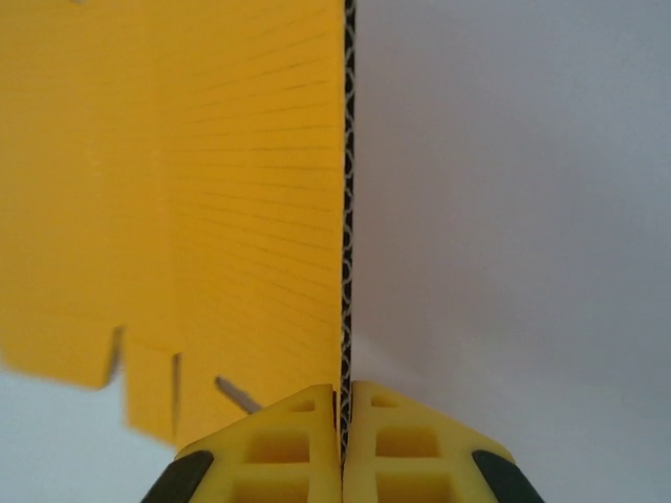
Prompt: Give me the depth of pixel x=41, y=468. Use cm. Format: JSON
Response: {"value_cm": 20.9}

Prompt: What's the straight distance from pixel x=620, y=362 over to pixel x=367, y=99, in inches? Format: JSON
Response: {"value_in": 5.7}

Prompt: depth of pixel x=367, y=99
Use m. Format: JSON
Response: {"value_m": 0.184}

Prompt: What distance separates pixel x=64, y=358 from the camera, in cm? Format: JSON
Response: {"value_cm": 20.5}

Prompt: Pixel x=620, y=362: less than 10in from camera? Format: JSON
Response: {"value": true}

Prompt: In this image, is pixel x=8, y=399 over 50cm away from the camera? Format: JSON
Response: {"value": false}

